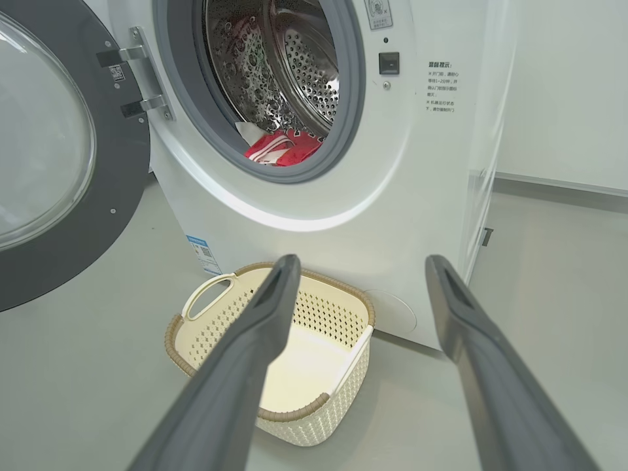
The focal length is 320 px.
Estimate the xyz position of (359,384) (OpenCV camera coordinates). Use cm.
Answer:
(6.6, 21.9, 45.2)

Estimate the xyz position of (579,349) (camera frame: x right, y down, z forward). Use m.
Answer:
(0.391, 0.167, 0.418)

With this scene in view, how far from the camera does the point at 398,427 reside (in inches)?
16.10

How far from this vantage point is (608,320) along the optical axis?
440 millimetres

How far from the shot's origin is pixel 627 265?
0.522 metres

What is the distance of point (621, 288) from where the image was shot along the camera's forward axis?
483 mm

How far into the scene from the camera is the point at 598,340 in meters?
0.419

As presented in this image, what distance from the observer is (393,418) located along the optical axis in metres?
0.423

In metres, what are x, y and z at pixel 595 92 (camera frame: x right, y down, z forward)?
(0.554, -0.285, 0.585)

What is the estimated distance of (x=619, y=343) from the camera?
0.403m

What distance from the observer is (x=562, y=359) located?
0.414m

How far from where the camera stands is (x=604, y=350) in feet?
1.321
